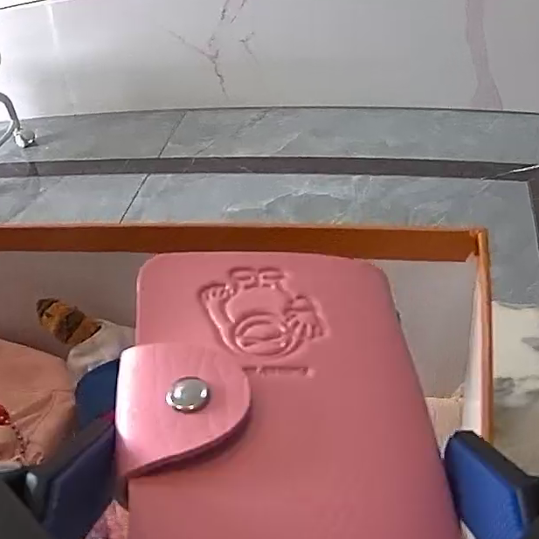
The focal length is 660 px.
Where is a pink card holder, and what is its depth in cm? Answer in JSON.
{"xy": [280, 464], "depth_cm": 11.8}
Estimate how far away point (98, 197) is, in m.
1.245
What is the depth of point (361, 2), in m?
1.206
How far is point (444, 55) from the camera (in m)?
1.250
